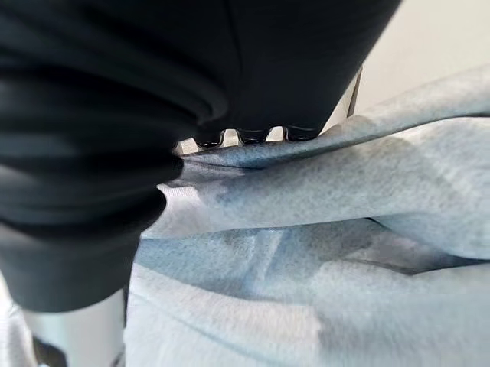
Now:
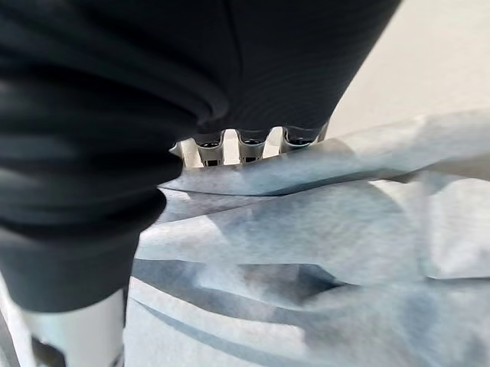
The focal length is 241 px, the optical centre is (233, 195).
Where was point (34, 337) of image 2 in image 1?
on the gripper
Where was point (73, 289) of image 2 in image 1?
on the gripper
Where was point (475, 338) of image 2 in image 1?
out of view
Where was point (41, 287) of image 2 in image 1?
on the gripper
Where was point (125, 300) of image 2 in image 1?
on the gripper
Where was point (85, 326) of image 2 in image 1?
on the gripper
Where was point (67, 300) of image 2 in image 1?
on the gripper
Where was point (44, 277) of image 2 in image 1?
on the gripper
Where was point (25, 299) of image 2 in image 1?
on the gripper
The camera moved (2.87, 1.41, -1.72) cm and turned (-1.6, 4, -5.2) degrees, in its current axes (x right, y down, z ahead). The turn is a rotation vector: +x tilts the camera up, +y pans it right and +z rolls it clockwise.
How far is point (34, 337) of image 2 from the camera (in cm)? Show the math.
Match in image 1: it moves with the camera, so can't triangulate
Depth by eye ≈ 7.0 cm
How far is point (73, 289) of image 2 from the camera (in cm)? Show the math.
Match in image 1: it moves with the camera, so can't triangulate
Depth by eye ≈ 6.6 cm
